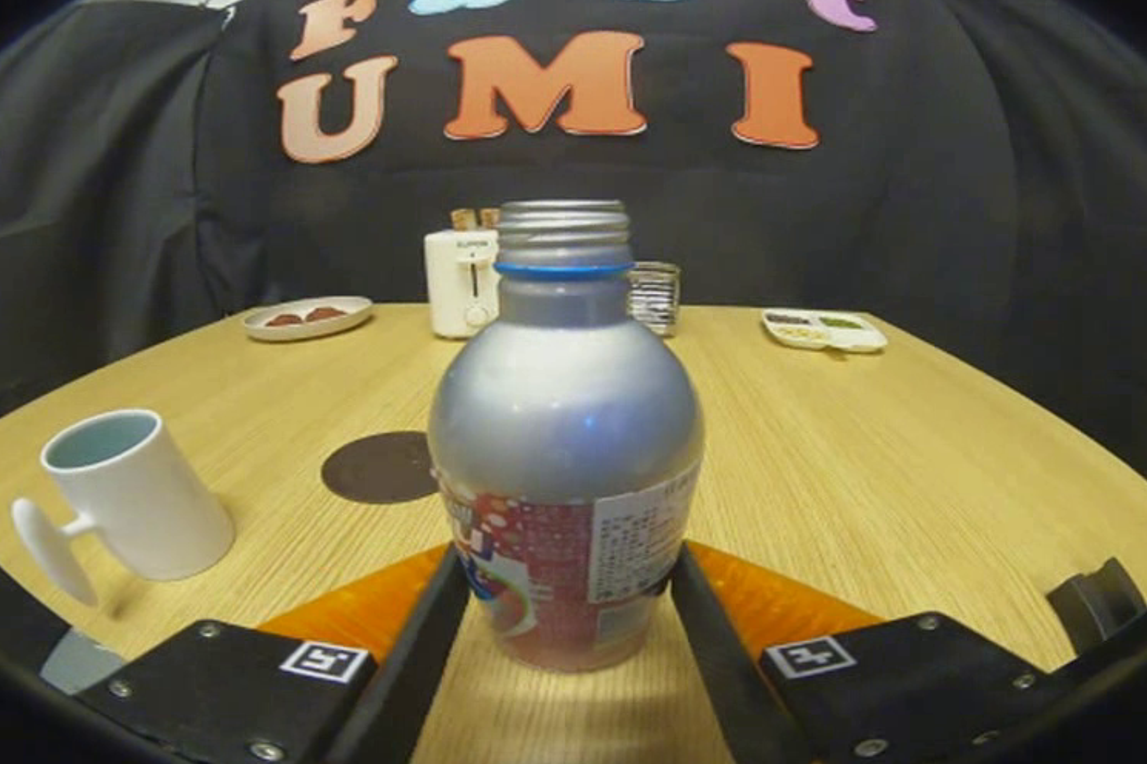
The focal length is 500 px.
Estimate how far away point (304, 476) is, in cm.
29.2
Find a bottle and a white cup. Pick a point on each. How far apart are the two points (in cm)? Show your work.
Bottle: pixel (564, 405), depth ~ 9.8 cm
White cup: pixel (147, 505), depth ~ 15.3 cm
Offset in the image plane ~ 19.3 cm
Depth offset = 15.3 - 9.8 = 5.5 cm
Distance = sqrt(offset in the image plane**2 + depth offset**2) = sqrt(19.3**2 + 5.5**2) = 20.1 cm
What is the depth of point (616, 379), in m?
0.102
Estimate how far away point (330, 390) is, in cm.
44.7
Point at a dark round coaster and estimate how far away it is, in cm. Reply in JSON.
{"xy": [379, 467], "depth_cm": 31.1}
